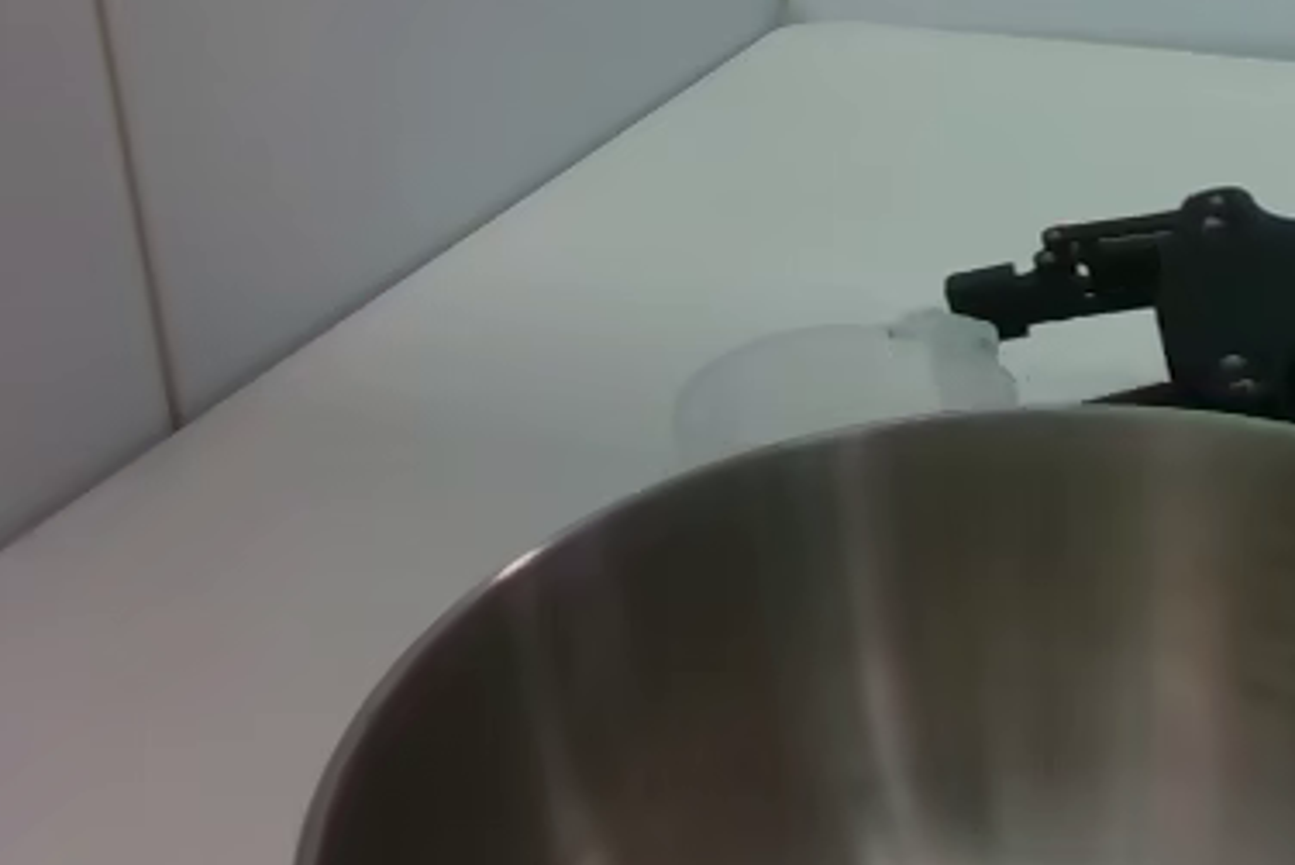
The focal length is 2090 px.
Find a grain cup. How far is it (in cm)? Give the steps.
Pixel: (842, 391)
Opposite edges: (675, 411), (997, 350)
Size in the image = sqrt((997 - 675)^2 + (411 - 350)^2) = 328 px
Physical size: about 9.5 cm
Depth = focal length * physical size / size in the image = 2090 * 9.5 / 328 = 60.5 cm
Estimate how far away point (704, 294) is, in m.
0.66
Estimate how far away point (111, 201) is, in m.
0.54
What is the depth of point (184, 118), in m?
0.56
